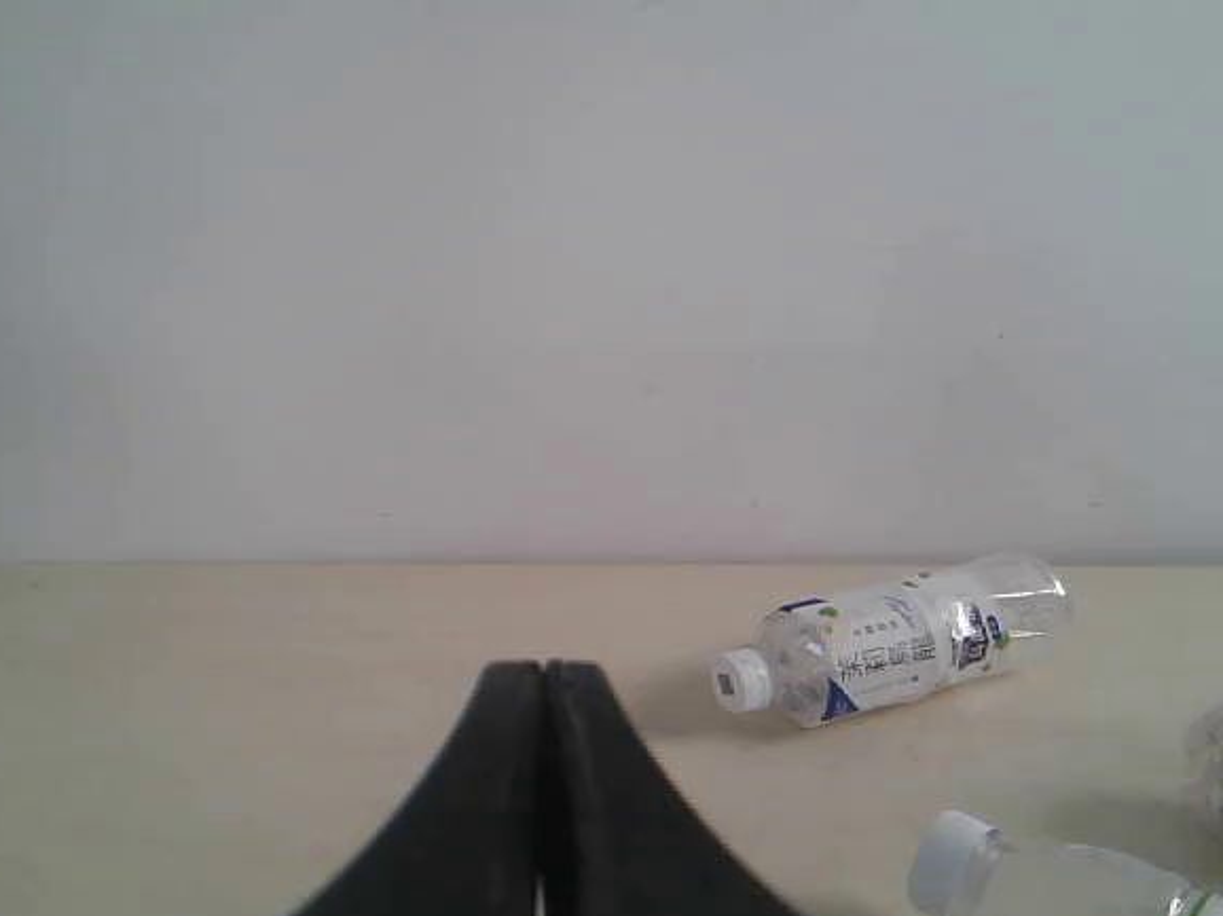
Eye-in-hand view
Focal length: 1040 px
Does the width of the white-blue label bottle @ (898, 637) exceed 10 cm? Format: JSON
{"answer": false}
